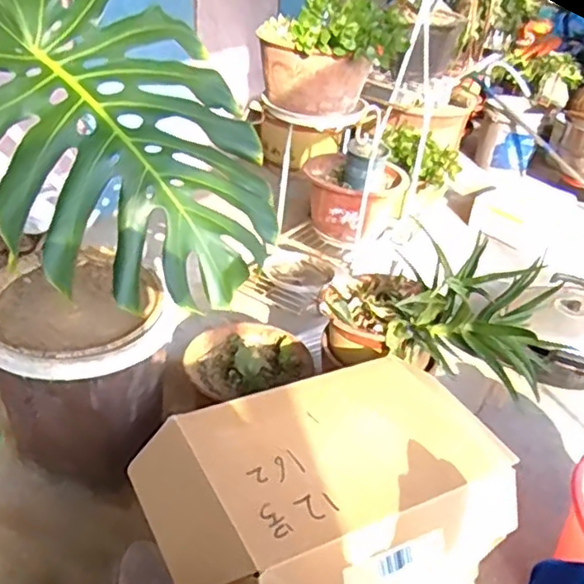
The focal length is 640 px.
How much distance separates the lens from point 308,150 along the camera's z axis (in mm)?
2089

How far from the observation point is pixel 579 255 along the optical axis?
1.96 m

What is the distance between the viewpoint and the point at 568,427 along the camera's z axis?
128.5 cm

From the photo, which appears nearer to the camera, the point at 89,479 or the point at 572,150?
the point at 89,479

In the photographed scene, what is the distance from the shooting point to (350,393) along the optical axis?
0.87m

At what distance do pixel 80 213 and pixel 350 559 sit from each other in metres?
0.47

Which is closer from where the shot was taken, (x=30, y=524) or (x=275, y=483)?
(x=275, y=483)

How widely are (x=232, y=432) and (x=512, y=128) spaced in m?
2.04

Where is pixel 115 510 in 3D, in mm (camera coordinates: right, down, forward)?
(-286, 353, 1025)

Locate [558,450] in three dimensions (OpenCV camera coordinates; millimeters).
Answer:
(533, 318, 1271)

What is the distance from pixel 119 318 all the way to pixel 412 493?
1.783 feet

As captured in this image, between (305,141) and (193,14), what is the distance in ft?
1.66

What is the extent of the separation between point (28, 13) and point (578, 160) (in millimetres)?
2071

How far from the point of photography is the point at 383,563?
2.282ft

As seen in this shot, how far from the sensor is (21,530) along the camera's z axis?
100.6 cm

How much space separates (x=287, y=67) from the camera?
4.119ft

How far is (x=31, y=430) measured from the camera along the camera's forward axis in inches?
42.47

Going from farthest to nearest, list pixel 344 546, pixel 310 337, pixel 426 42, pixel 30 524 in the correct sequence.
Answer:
pixel 426 42 → pixel 310 337 → pixel 30 524 → pixel 344 546

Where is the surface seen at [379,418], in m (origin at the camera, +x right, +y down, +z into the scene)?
(0.113, 0.165, 0.827)

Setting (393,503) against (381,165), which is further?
(381,165)

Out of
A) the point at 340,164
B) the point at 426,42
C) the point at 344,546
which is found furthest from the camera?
the point at 340,164

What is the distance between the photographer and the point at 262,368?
113.1 cm

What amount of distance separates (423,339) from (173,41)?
55.0cm
